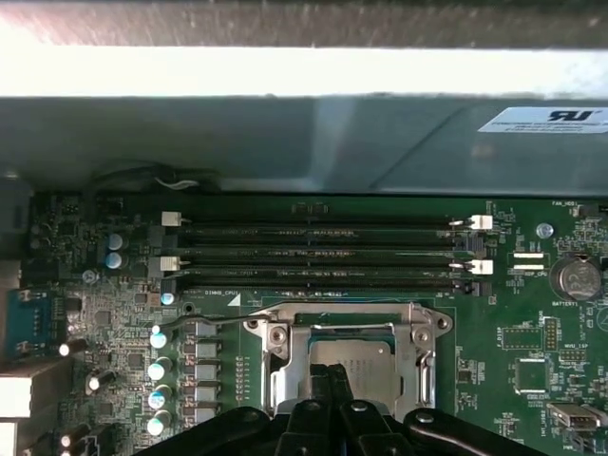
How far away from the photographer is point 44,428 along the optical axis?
0.17 meters

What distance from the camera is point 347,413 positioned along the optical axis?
105 mm

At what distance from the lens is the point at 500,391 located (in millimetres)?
186

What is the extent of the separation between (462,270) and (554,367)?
0.228 ft

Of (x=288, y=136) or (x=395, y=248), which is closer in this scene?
(x=288, y=136)

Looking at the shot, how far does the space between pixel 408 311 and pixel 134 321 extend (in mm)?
136

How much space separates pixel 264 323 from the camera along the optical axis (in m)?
0.18

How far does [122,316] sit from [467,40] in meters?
0.19

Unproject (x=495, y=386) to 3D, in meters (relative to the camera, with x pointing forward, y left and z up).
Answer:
(0.186, -0.095, -0.077)

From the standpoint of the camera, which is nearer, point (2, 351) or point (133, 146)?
point (133, 146)

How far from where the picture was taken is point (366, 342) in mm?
178

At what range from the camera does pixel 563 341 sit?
187 millimetres

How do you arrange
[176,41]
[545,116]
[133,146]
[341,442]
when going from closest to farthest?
[176,41]
[545,116]
[341,442]
[133,146]

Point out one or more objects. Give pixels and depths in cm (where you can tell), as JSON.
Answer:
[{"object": "thin lever wire", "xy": [214, 321]}, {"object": "cpu cover", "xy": [284, 375], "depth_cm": 17.7}]

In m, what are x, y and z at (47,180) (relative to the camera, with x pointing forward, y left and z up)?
(0.166, 0.114, 0.023)

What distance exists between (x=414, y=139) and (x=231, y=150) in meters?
0.06

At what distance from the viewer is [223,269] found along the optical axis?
18.6 centimetres

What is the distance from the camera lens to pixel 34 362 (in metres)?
0.17
